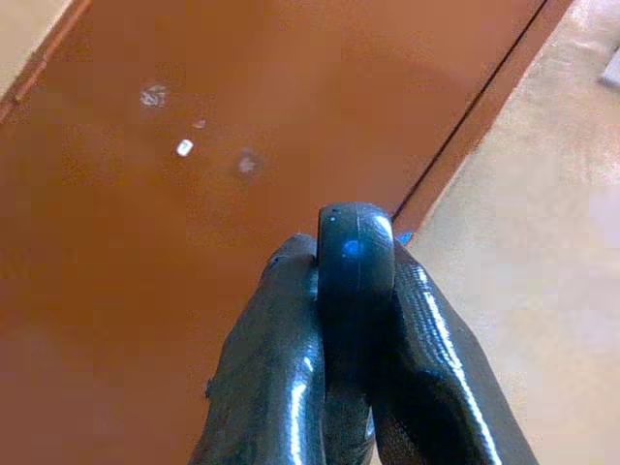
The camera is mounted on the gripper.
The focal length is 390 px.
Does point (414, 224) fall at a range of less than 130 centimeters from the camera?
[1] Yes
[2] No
[1]

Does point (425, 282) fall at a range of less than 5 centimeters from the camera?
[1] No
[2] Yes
[1]

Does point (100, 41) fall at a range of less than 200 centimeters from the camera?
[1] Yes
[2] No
[1]

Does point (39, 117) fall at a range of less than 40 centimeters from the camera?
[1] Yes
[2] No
[2]

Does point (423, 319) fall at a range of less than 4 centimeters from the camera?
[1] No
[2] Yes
[1]

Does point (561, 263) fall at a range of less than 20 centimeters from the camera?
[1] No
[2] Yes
[1]

